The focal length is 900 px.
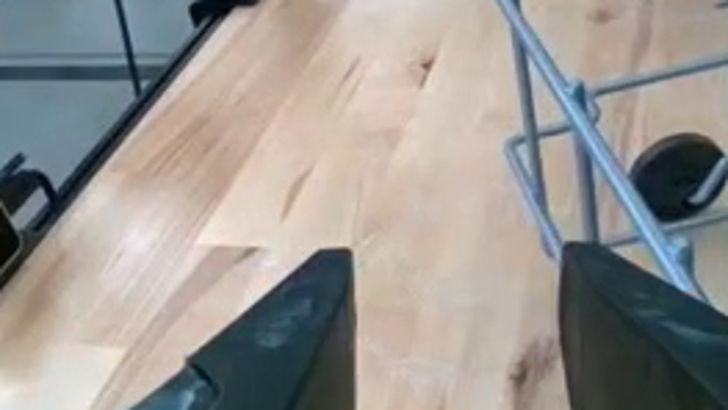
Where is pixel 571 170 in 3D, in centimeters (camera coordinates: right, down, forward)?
(10.6, -1.8, 46.0)

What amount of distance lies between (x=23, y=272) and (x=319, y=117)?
19.0 cm

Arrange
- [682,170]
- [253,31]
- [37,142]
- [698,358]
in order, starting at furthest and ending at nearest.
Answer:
1. [37,142]
2. [253,31]
3. [682,170]
4. [698,358]

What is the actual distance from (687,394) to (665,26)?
52.1 centimetres

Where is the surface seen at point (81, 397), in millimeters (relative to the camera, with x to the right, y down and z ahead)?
(-124, 84, 405)

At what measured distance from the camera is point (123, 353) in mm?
422

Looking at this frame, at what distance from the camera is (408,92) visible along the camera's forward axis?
553 millimetres

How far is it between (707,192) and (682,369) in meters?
0.34

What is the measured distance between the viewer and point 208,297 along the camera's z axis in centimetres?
44.0

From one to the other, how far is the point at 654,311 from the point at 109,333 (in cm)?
38.1

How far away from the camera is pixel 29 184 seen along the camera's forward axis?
1.688 feet

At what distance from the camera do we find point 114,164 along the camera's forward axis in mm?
553

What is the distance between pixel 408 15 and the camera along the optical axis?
0.64 m

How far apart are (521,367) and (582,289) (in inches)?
11.05

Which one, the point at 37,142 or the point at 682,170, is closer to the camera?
the point at 682,170

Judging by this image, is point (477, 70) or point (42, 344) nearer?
point (42, 344)

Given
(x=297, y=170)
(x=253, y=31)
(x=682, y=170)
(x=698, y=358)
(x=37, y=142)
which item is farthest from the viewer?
(x=37, y=142)

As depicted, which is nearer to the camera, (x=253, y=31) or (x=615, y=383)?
(x=615, y=383)

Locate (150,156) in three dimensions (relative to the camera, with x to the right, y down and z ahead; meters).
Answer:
(-0.130, -0.030, 0.553)

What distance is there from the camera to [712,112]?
476 mm

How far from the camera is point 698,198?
0.39 m

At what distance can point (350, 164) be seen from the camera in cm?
50.3

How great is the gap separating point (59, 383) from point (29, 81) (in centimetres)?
199.3
